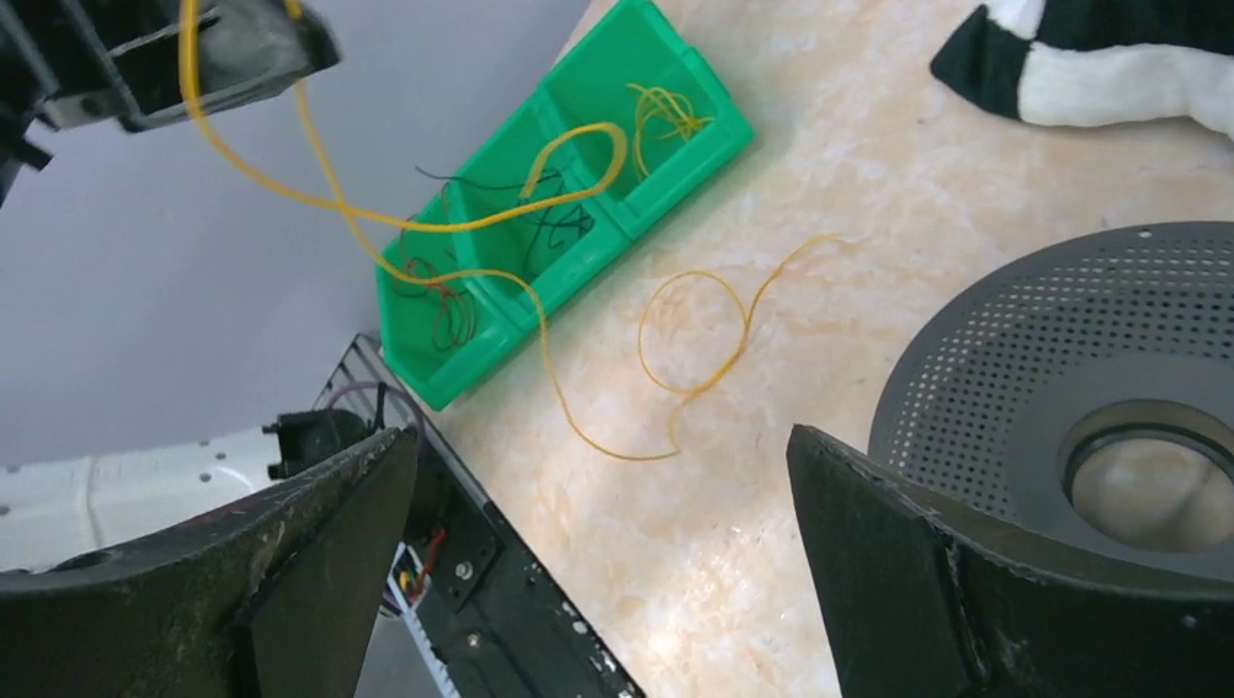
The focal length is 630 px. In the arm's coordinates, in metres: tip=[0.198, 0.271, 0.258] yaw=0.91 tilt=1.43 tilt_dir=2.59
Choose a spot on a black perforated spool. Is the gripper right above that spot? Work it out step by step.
Black perforated spool: pixel (1108, 304)
Spot straight below the gripper: (896, 585)
Gap right in the picture ≈ 0.121 m
Gap up in the picture ≈ 0.084 m
Picture right, in the arm's axes = (cos(yaw), sin(yaw)) = (cos(0.91), sin(0.91)) = (0.614, 0.790)
Picture up, in the arm's axes = (-sin(yaw), cos(yaw)) = (-0.790, 0.614)
Move = gap right × picture right + gap up × picture up = 0.121 × (0.614, 0.790) + 0.084 × (-0.790, 0.614) = (0.008, 0.147) m
Target = tip + move = (0.198, 0.271) + (0.008, 0.147) = (0.206, 0.418) m
Distance to move = √(0.008² + 0.147²) = 0.147 m
Lined up (within 0.02 m)? 0.147 ≥ 0.02, so no
